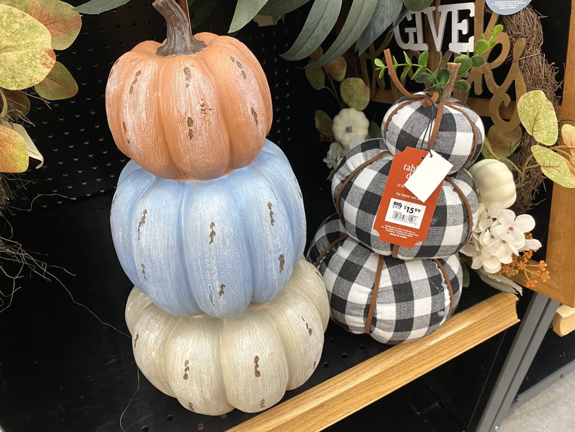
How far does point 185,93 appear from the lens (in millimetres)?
343

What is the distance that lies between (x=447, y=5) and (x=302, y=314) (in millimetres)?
514

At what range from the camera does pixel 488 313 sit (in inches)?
26.1

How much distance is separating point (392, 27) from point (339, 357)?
543 millimetres

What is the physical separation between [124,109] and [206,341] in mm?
271

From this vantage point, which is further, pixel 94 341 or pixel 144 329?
pixel 94 341

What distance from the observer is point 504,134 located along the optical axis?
61cm

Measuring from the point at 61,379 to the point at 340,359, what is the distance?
0.41 meters

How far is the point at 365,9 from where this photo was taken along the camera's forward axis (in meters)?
0.53

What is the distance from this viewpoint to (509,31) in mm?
549

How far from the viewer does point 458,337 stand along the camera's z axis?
0.64 meters

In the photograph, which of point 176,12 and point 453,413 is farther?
point 453,413

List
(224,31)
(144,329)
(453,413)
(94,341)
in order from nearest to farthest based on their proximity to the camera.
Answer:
(144,329) → (94,341) → (224,31) → (453,413)

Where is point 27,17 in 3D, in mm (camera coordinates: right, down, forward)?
(-210, -160, 313)

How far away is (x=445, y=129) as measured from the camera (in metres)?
0.49

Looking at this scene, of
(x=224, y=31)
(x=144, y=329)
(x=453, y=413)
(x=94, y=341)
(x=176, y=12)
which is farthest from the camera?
(x=453, y=413)

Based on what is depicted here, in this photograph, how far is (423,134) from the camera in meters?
0.50

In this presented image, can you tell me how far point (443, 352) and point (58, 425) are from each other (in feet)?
1.86

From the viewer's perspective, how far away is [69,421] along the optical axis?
506mm

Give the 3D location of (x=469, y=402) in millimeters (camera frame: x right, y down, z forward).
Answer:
(437, 447, 931)

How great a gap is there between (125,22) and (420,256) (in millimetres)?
607

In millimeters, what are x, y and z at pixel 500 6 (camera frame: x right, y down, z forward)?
(287, -283, 524)
